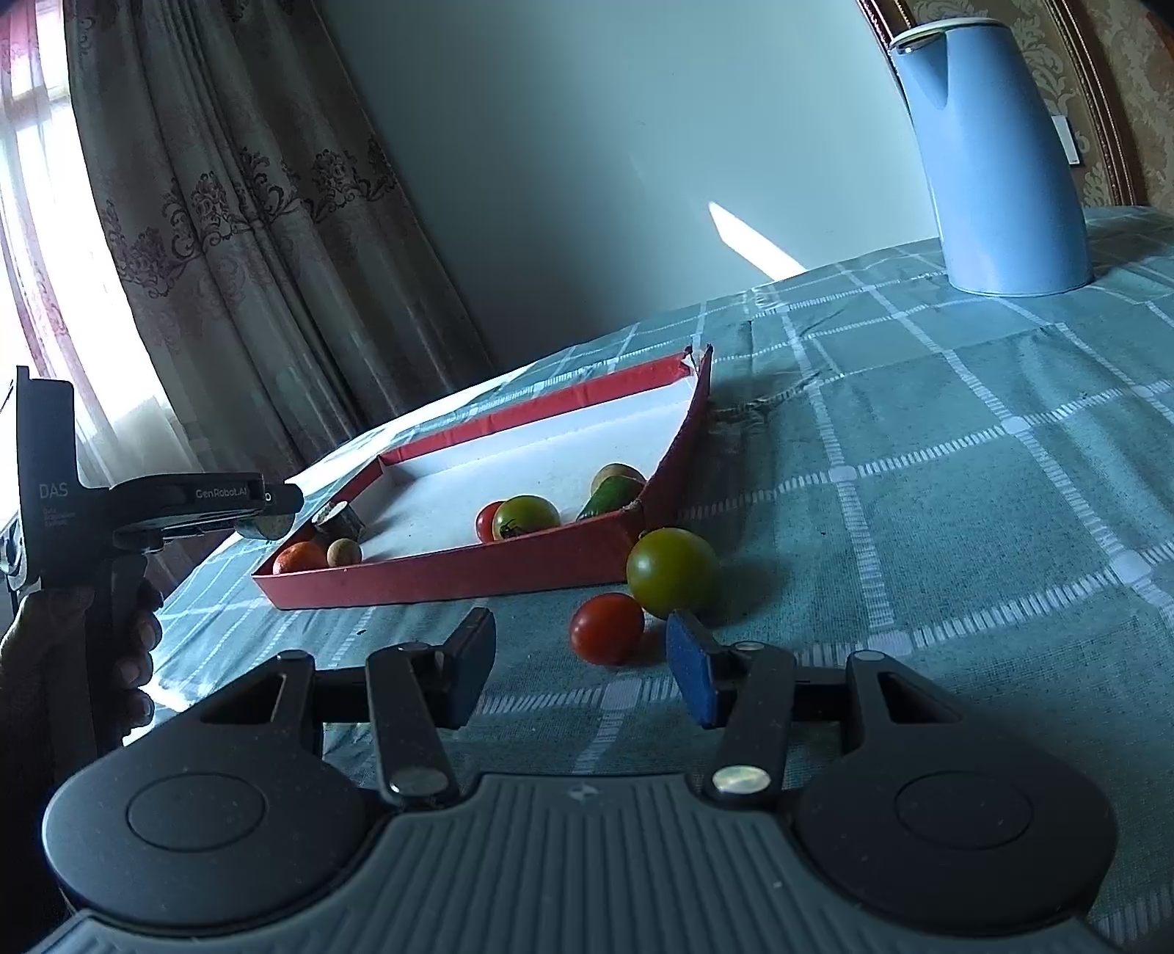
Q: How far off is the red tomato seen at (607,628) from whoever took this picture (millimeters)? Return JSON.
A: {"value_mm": 186}
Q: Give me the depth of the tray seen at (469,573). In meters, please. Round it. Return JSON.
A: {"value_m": 0.26}
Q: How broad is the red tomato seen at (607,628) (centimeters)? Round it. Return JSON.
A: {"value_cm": 3}
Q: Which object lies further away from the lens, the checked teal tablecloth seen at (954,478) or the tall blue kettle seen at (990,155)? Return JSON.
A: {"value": "tall blue kettle"}
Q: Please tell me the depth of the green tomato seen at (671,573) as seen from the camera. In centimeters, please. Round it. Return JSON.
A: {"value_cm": 19}
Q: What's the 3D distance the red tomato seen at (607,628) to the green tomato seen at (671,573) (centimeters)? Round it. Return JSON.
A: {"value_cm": 3}
